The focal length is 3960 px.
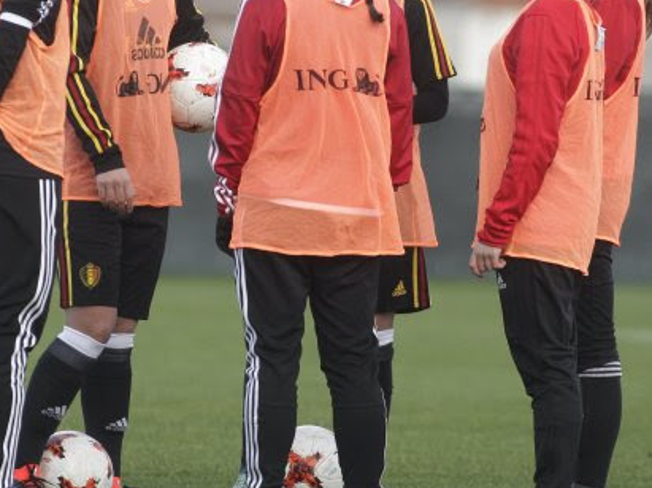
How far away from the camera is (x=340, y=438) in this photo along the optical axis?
12237mm

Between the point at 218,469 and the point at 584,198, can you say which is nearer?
the point at 584,198

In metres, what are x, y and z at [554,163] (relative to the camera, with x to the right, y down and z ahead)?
(0.73, -0.26, 12.72)

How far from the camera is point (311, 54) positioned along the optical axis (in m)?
12.0

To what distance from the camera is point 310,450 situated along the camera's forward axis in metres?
13.8

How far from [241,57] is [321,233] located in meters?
0.59

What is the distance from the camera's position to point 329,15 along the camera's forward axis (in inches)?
475

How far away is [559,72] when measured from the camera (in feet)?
40.7

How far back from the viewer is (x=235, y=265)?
12329 millimetres

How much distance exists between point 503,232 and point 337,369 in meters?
0.72

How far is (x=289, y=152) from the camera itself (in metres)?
12.1

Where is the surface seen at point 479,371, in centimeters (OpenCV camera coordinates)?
(93, 77, 2402)

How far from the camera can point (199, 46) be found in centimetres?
1407

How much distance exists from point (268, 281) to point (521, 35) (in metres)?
1.21

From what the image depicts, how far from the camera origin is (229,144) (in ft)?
39.5

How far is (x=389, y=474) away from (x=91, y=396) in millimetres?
1975

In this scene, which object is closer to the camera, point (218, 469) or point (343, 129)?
point (343, 129)

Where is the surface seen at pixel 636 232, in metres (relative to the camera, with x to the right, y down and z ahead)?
(3.08, -0.12, 39.33)

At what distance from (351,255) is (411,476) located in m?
3.48

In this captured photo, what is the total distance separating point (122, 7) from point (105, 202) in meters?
0.74

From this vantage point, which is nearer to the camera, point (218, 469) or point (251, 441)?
point (251, 441)
